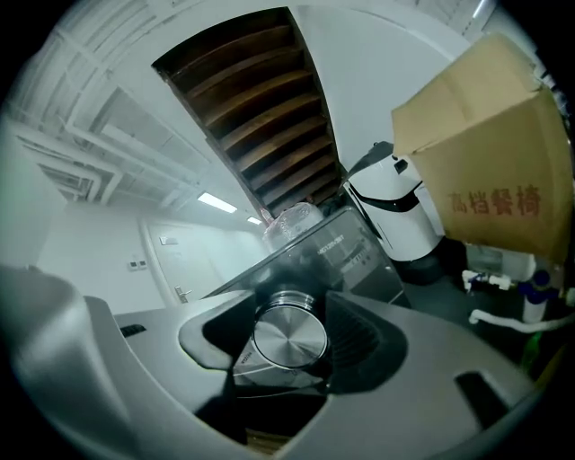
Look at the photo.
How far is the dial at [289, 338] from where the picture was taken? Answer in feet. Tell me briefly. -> Around 0.3 ft.
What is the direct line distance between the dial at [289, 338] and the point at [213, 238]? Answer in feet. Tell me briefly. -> Around 9.6 ft, point to point.
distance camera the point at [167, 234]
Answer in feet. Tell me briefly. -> Roughly 4.9 ft.
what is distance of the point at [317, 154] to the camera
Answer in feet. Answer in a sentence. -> The point at [317, 154] sits about 5.3 ft away.
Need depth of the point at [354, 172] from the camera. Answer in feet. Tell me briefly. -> Approximately 3.1 ft.
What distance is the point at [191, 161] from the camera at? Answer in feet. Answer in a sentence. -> It's 4.6 ft away.
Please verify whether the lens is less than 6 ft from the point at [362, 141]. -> yes
